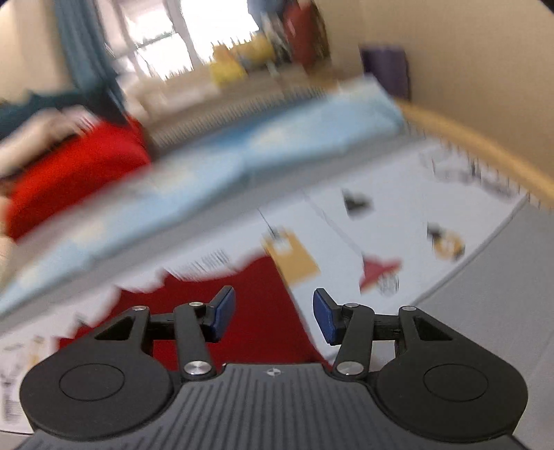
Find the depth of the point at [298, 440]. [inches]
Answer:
About 1.4 in from the camera.
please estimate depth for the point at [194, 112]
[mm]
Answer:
Roughly 1095 mm.
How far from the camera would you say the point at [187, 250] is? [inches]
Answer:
It's roughly 19.5 in from the lens.
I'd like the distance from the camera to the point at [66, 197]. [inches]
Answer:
23.2 in from the camera.
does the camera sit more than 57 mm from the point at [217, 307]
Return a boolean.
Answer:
True
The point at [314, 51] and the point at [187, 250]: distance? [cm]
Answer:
I get 115.1 cm.
